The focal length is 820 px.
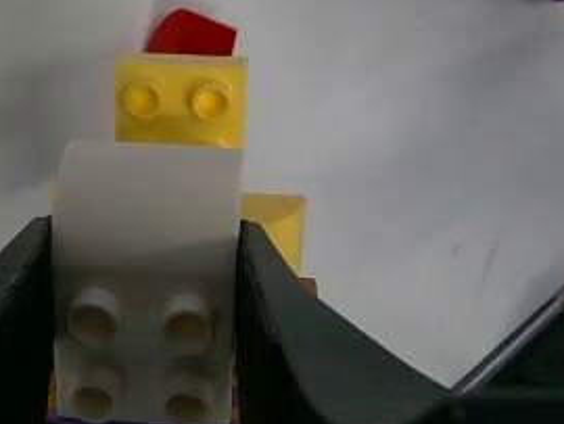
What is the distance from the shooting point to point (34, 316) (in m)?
0.116

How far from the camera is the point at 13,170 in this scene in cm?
30.1

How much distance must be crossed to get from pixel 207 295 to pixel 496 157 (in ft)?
1.508

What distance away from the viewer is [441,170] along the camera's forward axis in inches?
20.37

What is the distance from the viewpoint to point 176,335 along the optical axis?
135 mm

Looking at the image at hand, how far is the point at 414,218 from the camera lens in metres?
0.504

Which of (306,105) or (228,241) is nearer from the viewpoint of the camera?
(228,241)

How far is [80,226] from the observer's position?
129 millimetres

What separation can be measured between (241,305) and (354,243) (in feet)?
1.119

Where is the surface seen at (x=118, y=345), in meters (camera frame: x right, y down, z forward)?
(-0.027, 0.022, 0.137)

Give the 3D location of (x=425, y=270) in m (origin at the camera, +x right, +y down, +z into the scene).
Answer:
(0.086, 0.035, 0.521)

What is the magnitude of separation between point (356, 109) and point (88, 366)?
0.329m

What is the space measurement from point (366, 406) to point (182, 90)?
12.4 centimetres

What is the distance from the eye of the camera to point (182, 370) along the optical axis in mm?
138

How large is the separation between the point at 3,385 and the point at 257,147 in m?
0.305

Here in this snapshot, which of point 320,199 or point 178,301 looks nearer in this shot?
point 178,301

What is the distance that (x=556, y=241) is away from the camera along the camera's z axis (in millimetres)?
646

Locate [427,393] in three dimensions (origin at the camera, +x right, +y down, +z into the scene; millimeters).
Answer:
(13, 16, 78)

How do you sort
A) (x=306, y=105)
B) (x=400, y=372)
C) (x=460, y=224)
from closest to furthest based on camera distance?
1. (x=400, y=372)
2. (x=306, y=105)
3. (x=460, y=224)

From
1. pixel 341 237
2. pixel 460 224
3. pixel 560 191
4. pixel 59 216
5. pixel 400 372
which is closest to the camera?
pixel 400 372

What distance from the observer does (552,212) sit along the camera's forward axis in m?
0.634

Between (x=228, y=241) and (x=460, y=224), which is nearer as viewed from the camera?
(x=228, y=241)

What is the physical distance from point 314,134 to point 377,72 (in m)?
0.060
